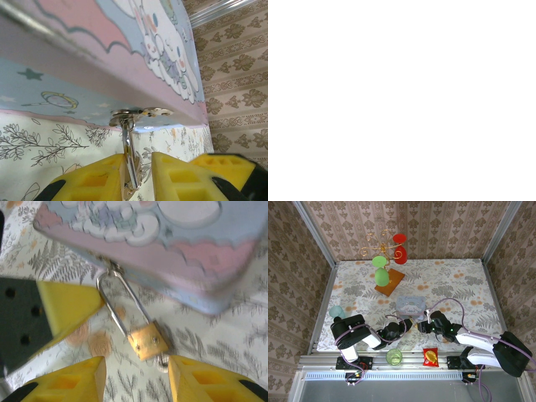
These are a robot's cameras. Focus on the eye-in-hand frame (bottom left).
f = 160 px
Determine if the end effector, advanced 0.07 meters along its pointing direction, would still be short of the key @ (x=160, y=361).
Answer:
No
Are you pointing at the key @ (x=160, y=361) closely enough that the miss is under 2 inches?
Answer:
Yes
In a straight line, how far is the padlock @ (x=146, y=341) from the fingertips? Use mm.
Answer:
42
